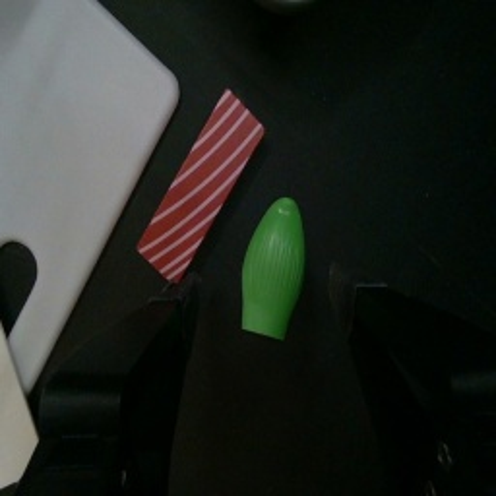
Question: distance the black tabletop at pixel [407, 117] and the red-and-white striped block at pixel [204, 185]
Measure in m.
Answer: About 0.116 m

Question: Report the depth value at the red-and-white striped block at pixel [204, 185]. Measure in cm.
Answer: About 15.8 cm

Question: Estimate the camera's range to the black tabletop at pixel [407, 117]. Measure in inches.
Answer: About 6.6 in

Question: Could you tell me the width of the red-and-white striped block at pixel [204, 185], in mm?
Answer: About 25 mm

